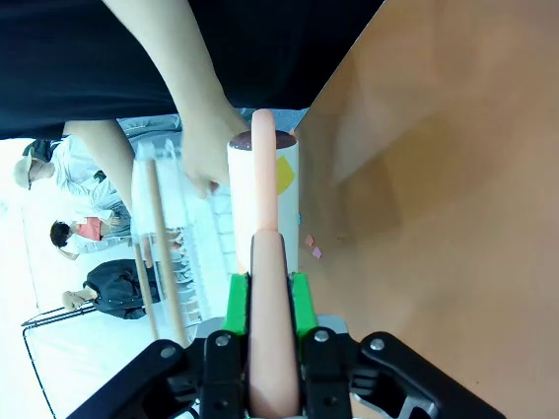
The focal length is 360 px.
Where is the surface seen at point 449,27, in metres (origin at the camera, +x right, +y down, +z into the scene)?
(0.197, -0.211, 0.345)

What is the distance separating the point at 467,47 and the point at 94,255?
3.810 meters

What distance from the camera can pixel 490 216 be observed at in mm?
363

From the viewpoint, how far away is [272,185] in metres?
0.169

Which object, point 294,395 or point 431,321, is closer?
point 294,395

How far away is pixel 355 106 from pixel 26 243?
3894 millimetres

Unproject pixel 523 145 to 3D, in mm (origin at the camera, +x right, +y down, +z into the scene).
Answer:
(254, -67, 309)

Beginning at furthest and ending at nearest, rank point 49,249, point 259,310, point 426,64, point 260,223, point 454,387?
point 49,249 → point 426,64 → point 260,223 → point 259,310 → point 454,387

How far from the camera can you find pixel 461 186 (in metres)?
0.390

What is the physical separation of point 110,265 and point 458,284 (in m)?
2.777

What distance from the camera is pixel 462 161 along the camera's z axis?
38.1 cm

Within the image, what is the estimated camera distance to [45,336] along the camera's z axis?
2.653 metres

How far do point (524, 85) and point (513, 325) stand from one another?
0.275m

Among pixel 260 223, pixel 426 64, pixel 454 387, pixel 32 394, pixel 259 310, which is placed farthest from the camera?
pixel 32 394

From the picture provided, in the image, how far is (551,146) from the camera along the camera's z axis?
280mm

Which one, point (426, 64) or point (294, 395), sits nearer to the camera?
point (294, 395)

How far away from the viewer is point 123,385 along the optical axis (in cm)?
8.8

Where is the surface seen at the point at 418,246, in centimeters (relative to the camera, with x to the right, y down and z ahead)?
(19.3, 5.2, 47.0)

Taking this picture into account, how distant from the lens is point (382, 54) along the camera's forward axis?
17.53 inches

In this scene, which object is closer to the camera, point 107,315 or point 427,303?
point 427,303

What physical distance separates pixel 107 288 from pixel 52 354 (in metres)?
0.976

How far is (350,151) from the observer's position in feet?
1.809

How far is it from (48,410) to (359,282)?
336.9 centimetres
